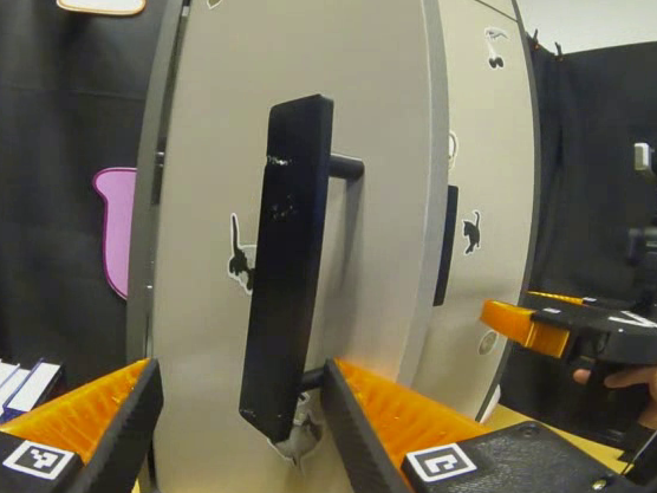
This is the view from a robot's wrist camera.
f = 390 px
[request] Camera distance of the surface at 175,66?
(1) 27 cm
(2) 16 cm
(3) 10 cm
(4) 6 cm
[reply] (1) 27 cm
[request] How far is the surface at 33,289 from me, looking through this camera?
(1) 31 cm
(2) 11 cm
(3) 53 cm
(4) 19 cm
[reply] (3) 53 cm
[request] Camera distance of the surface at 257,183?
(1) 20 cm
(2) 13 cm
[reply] (1) 20 cm
